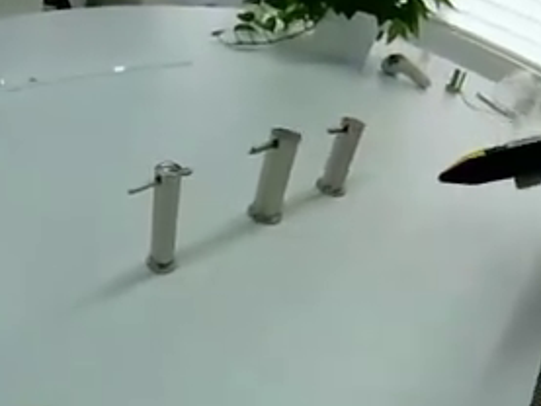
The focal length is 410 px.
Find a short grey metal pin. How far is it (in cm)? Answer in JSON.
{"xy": [350, 129], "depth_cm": 31.5}
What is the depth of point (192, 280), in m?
0.229
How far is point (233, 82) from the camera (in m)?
0.542
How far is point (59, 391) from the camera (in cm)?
15.3
